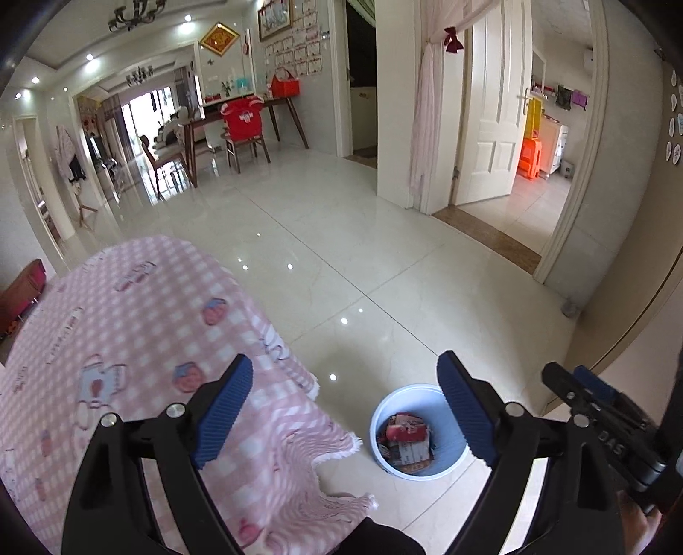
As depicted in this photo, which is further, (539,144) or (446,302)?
(539,144)

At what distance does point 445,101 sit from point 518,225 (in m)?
1.042

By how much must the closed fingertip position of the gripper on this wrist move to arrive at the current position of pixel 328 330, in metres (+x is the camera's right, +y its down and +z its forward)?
(-0.062, 0.139, 0.914)

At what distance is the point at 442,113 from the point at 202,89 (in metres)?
3.886

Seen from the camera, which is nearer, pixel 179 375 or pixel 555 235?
pixel 179 375

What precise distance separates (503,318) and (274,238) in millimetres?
1319

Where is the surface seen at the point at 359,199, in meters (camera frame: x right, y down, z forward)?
(0.116, -0.629, 1.825)

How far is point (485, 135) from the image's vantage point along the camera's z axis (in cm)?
143.6

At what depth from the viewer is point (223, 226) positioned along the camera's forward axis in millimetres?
1677

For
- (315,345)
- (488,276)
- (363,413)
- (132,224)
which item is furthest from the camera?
(132,224)

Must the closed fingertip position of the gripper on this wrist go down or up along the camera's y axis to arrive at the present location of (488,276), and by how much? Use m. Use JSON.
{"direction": "up", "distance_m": 0.092}

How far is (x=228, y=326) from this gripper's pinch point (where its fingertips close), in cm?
12.4

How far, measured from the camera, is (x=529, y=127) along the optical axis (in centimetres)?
200.7

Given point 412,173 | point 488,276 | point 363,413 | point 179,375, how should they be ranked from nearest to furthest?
point 179,375 → point 363,413 → point 488,276 → point 412,173

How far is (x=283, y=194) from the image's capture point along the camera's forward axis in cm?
195.7

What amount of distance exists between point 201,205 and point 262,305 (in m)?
1.422

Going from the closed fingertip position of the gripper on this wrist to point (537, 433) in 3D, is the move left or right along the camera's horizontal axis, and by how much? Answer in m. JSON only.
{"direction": "right", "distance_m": 0.060}

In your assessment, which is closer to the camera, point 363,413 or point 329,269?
point 363,413

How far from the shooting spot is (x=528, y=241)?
1.465 metres

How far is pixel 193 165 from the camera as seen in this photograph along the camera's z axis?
7.340ft

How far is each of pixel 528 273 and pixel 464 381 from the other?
5.041 ft

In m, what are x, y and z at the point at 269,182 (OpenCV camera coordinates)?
(-0.665, -0.938, 2.172)

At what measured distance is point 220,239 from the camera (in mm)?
1562

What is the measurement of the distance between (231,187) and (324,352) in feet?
6.449

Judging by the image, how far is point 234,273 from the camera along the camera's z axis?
131.6cm

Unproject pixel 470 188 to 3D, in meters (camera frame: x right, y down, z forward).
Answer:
(0.950, -0.737, 1.712)

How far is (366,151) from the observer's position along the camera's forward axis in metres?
2.684
